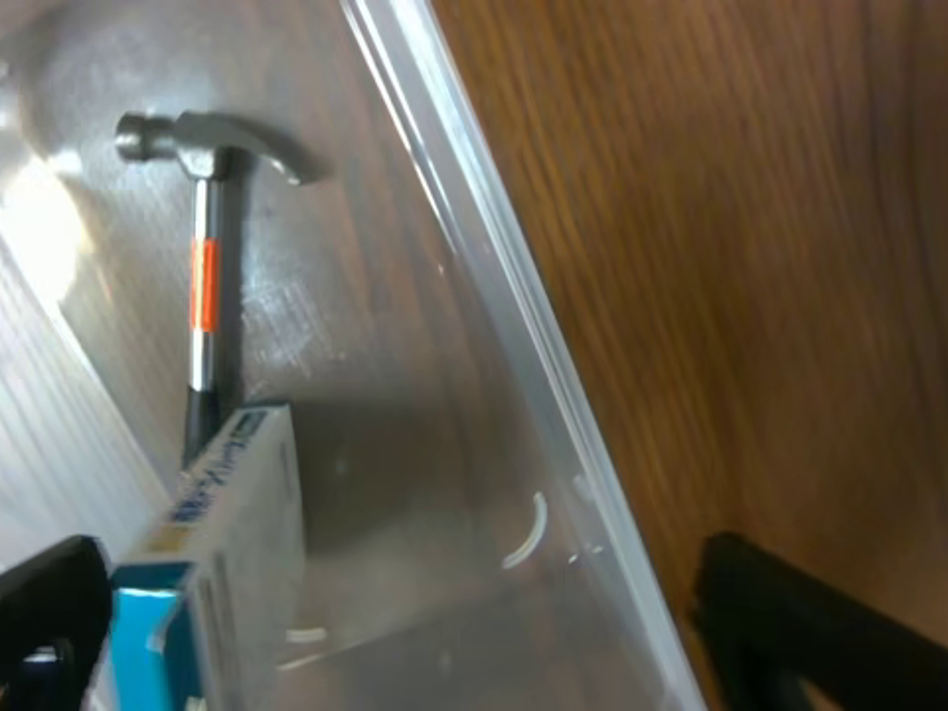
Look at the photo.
Operator: If the gripper were to line up with the hammer, would it shift left or right?
Robot: left
Operator: How much further along its pointing direction must the tool tip go to reach the level of the hammer?
Robot: about 17.8 centimetres
